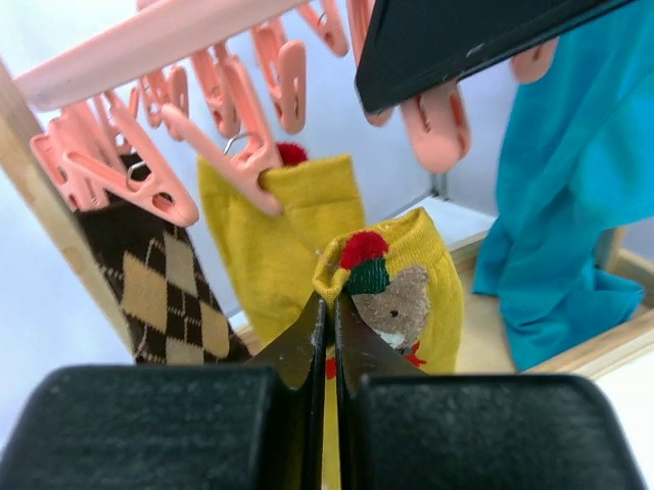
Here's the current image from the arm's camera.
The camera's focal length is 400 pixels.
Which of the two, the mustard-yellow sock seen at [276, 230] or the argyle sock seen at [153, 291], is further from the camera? argyle sock
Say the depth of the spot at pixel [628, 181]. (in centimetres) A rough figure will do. 30
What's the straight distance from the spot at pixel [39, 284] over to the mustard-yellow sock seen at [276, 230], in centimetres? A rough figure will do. 44
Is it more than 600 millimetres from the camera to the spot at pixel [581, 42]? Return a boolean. false
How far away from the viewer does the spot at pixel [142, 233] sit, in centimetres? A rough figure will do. 24
